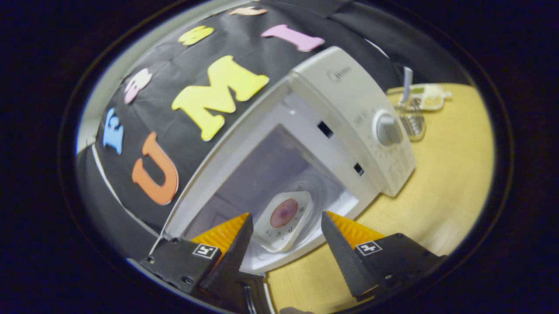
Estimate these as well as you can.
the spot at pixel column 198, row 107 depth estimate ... 44 centimetres
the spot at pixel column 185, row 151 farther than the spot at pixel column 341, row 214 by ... 24 centimetres
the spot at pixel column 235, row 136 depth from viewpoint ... 13 centimetres
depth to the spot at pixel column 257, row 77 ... 43 centimetres
